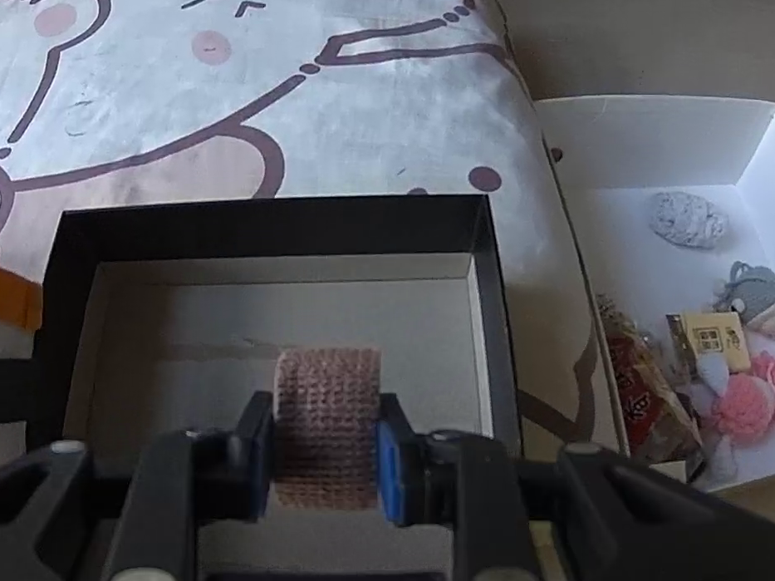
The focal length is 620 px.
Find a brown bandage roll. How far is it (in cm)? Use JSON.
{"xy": [327, 392], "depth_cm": 12.8}
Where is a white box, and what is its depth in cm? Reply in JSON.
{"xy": [738, 153], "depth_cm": 50.3}
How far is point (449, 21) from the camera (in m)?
0.44
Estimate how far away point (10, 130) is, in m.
0.42
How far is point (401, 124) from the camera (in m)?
0.38
